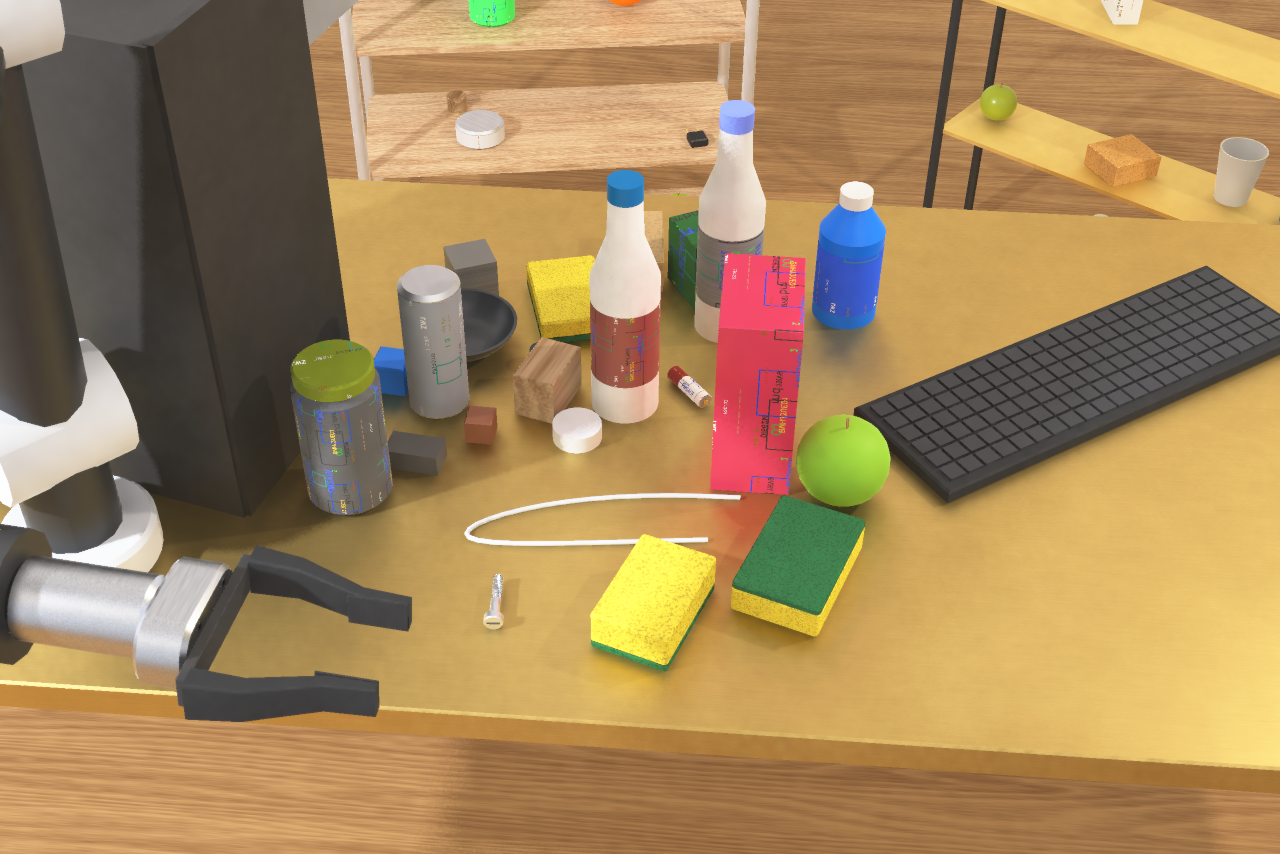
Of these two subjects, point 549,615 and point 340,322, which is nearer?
point 549,615

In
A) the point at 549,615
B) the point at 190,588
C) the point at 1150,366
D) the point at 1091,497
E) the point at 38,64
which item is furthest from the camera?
the point at 1150,366

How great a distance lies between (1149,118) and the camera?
3347mm

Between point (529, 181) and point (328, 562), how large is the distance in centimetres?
196.2

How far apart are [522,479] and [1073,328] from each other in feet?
1.775

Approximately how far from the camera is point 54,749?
2069mm

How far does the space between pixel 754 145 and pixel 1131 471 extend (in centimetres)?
199.7

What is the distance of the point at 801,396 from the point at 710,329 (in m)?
0.115

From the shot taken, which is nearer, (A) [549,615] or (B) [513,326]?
(A) [549,615]

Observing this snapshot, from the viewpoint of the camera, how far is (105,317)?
1.209 meters

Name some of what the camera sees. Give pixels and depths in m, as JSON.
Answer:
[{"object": "bottle", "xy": [849, 260], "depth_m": 1.458}, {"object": "box", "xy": [757, 372], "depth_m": 1.250}]

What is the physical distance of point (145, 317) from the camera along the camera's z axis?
1194 millimetres

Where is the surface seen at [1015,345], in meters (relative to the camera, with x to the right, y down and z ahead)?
(0.347, -0.075, 1.469)

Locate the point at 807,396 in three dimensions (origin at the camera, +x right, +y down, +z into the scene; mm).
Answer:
(151, -27, 1432)

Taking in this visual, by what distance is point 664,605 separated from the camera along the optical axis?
3.894ft

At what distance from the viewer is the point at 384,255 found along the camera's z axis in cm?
159.7

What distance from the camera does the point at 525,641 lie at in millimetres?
1206

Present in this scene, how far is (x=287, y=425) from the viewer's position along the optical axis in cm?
133.5
